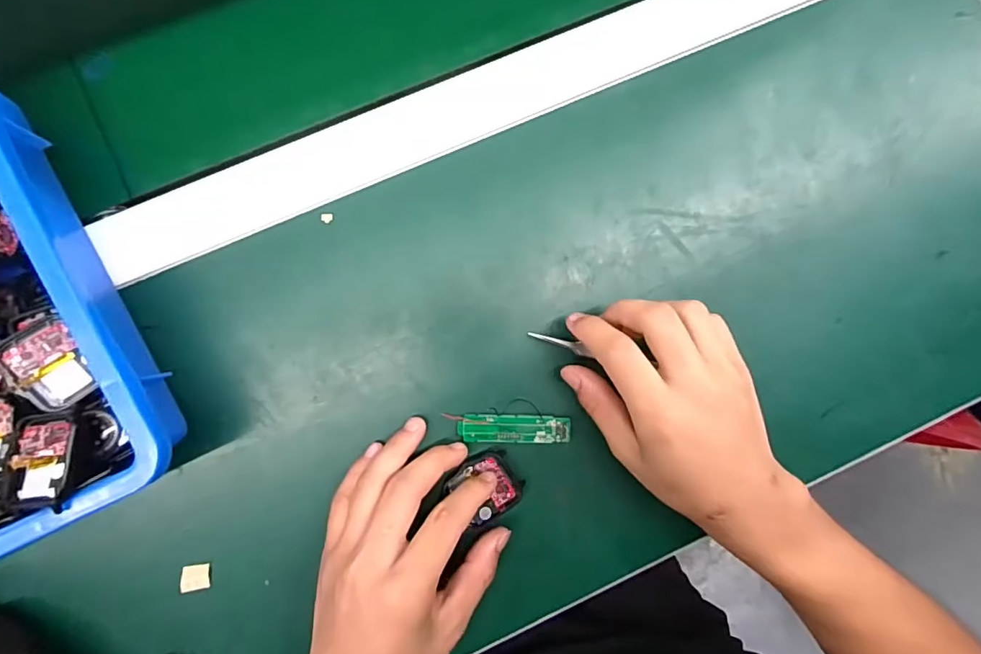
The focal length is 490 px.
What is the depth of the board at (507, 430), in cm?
31.5
